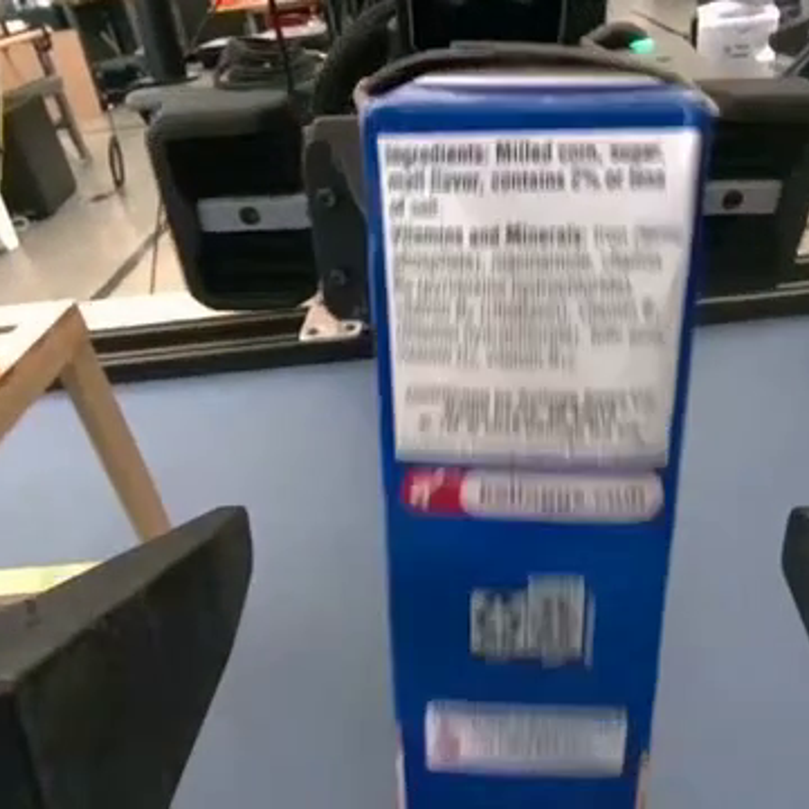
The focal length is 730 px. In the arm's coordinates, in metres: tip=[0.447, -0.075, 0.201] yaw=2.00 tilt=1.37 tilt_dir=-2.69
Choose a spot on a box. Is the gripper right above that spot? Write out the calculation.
Box: pixel (535, 169)
Spot straight below the gripper: (523, 538)
Error right in the picture ≈ 0.004 m
Error up in the picture ≈ 0.005 m
Picture right, in the arm's axes = (cos(yaw), sin(yaw)) = (cos(2.00), sin(2.00)) = (-0.416, 0.909)
Picture up, in the arm's axes = (-sin(yaw), cos(yaw)) = (-0.909, -0.416)
Move = error right × picture right + error up × picture up = 0.004 × (-0.416, 0.909) + 0.005 × (-0.909, -0.416) = (-0.006, 0.002) m
New position = tip + move = (0.447, -0.075) + (-0.006, 0.002) = (0.441, -0.073) m
Length of the move = √((-0.006)² + 0.002²) = 0.006 m
Lined up (within 0.02 m)? 0.006 < 0.02, so yes
